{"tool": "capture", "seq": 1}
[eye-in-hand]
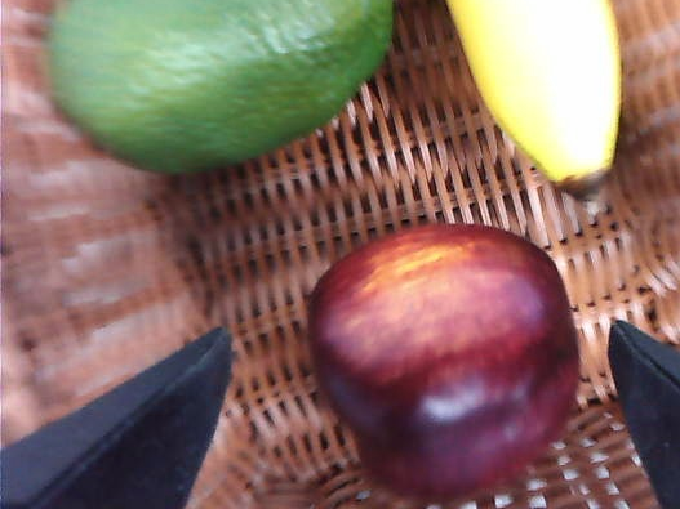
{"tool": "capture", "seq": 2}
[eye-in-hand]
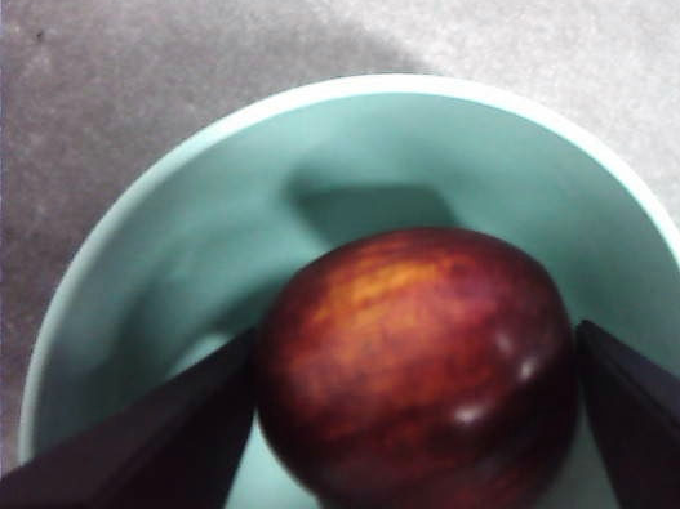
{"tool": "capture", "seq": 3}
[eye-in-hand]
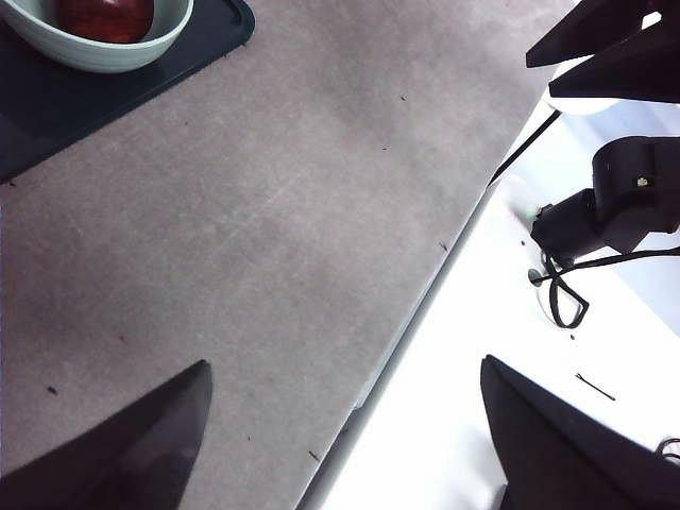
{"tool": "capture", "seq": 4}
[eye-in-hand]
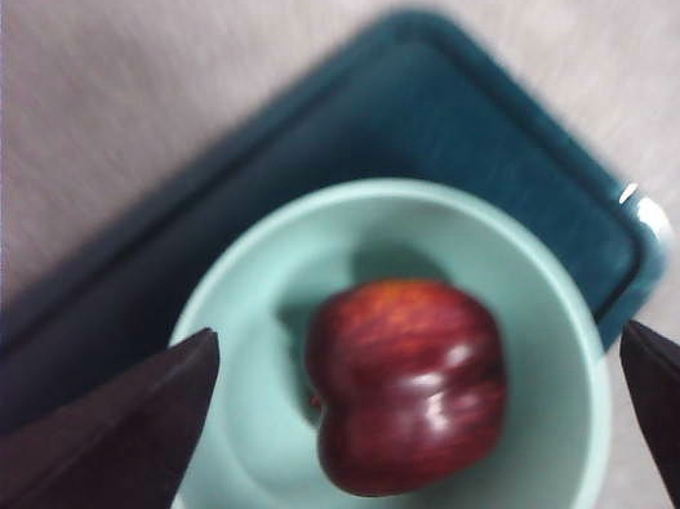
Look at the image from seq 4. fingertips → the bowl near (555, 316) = 0.079 metres.
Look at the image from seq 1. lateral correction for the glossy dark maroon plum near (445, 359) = Right: 0.004 metres.
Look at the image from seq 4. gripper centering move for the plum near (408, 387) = Left: 0.005 metres; down: 0.040 metres.
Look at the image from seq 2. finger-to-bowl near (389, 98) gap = 0.052 metres.
